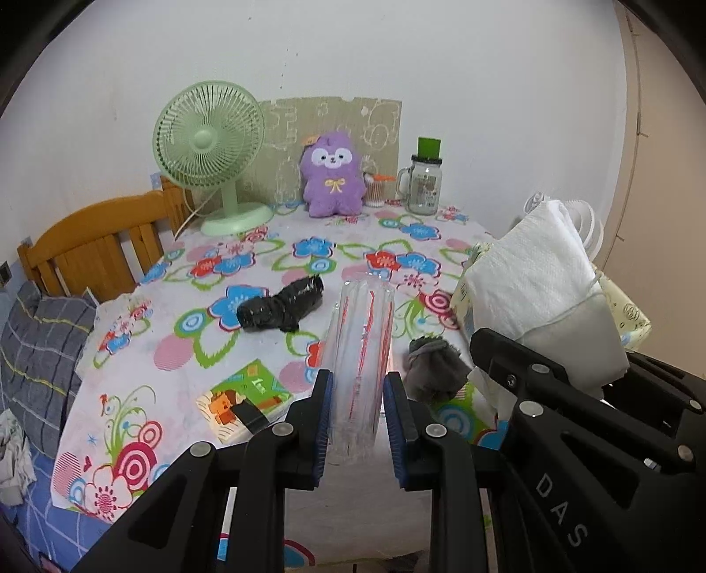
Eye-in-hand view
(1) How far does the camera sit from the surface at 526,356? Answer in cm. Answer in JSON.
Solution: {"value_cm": 8.9}
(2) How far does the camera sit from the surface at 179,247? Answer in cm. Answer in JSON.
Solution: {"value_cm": 47.2}
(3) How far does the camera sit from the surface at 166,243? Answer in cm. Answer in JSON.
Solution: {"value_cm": 64.6}
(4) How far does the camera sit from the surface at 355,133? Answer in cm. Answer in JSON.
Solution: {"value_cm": 58.3}
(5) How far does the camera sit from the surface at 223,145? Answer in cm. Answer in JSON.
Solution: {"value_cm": 36.6}
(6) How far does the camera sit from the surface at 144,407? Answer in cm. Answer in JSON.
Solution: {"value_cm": 19.8}
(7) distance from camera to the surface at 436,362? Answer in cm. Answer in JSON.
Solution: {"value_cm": 21.2}
